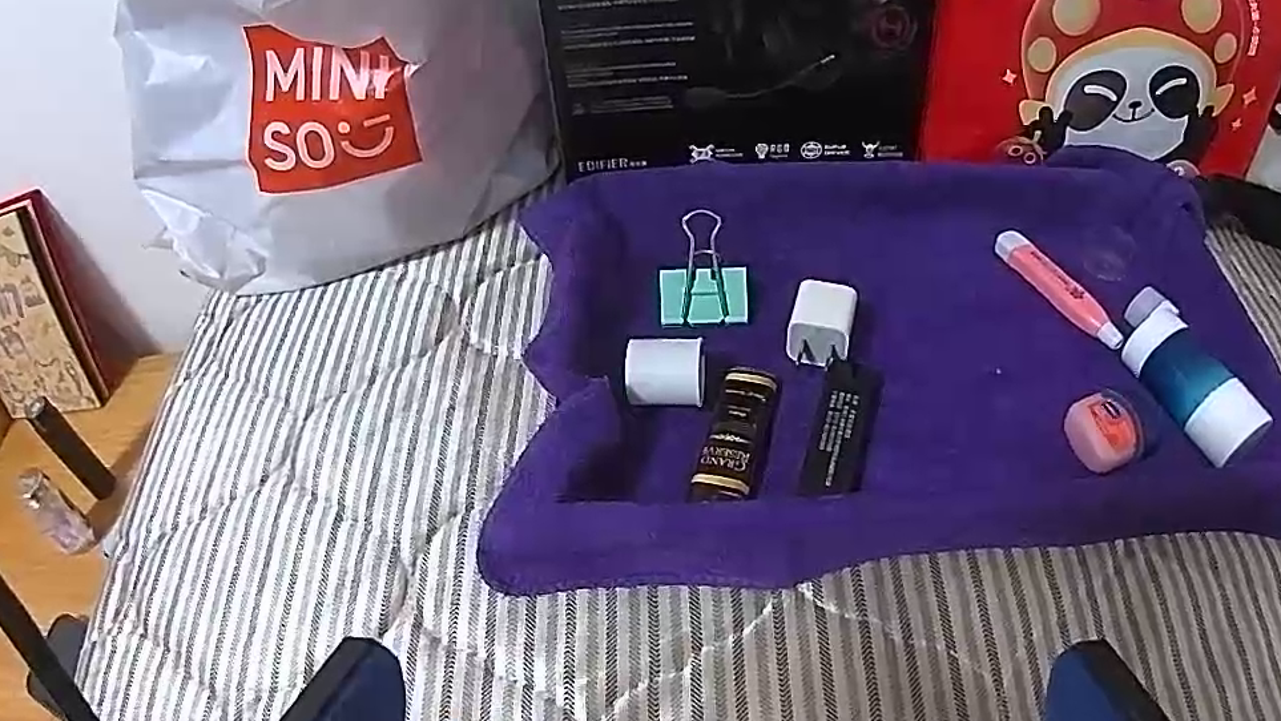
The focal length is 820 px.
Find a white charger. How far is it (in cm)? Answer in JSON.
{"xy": [824, 321], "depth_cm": 35.4}
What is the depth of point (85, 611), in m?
0.478
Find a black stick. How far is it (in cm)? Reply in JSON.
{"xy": [841, 427], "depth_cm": 33.5}
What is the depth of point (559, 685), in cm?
28.4
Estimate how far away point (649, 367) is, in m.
0.339
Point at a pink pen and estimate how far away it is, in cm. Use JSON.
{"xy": [1054, 288], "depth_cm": 38.8}
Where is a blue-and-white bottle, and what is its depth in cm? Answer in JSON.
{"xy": [1196, 387], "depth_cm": 31.8}
